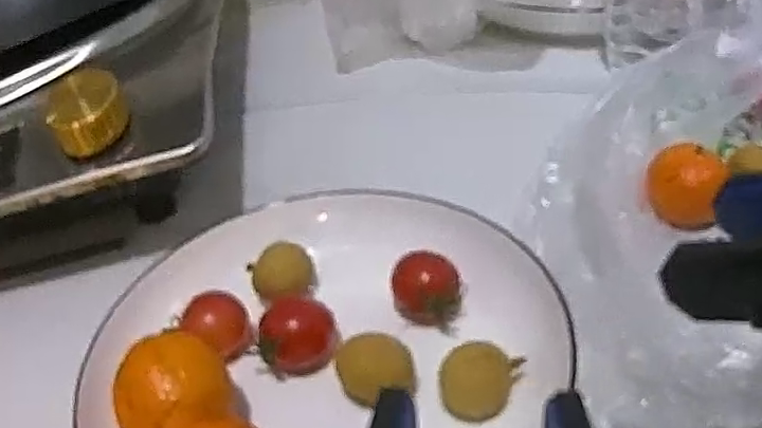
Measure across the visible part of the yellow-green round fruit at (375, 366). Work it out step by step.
True span: about 2.5 cm
Opposite edges: (340, 380), (409, 354)
Apparent span = sqrt((409 - 340)^2 + (380 - 354)^2) = 74 px
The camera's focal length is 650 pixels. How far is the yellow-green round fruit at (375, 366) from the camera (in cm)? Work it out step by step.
Distance from the camera = focal length * true span / apparent span = 650 * 2.5 / 74 = 22.0 cm
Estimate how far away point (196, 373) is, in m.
0.189
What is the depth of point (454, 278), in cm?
24.6
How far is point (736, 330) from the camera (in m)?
0.240
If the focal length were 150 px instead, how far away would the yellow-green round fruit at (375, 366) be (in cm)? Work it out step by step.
Distance from the camera = focal length * true span / apparent span = 150 * 2.5 / 74 = 5.1 cm
